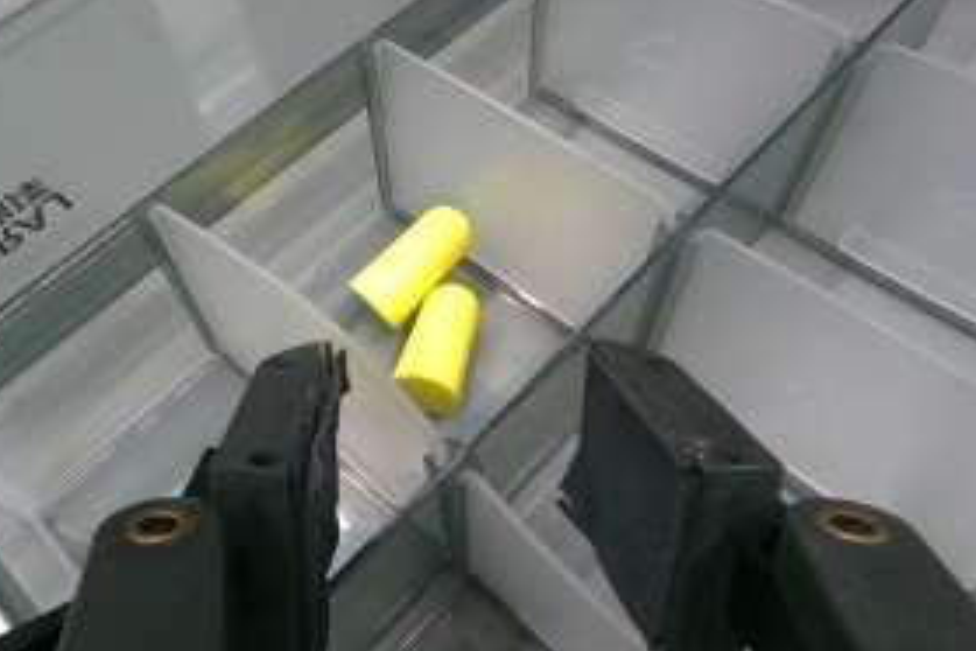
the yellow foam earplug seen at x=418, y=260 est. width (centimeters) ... 1.1
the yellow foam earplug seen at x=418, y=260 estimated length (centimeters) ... 2.4
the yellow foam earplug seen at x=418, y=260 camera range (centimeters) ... 13.9
